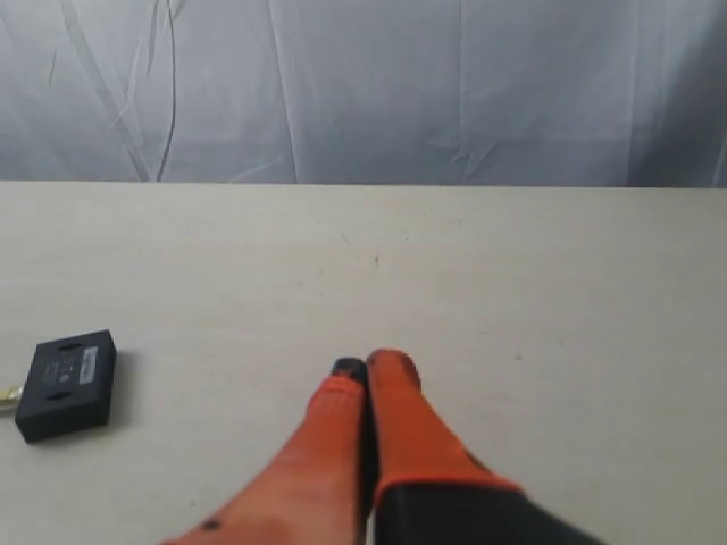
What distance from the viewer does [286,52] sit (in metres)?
0.754

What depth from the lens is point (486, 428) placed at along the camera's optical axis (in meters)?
0.386

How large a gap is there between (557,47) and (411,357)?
47.1 cm

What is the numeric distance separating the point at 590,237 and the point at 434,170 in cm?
27.6

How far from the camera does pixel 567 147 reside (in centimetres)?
77.0

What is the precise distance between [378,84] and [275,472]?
2.400 feet

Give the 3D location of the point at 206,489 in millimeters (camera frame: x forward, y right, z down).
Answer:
(351, -98, 151)

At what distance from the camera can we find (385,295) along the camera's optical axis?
20.53 inches

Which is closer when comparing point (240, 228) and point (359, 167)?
point (240, 228)

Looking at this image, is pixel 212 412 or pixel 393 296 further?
pixel 393 296

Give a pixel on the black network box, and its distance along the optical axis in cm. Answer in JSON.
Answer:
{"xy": [70, 383], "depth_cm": 39.9}

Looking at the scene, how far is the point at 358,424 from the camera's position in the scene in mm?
90

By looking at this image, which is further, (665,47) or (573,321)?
(665,47)

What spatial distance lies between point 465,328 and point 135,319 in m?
0.290

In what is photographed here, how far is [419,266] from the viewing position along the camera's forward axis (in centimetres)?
56.3

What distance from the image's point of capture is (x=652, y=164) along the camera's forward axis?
76.1 centimetres

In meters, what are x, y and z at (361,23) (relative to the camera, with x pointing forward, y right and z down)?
(0.723, -0.002, -0.289)

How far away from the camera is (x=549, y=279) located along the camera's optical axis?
1.764 ft
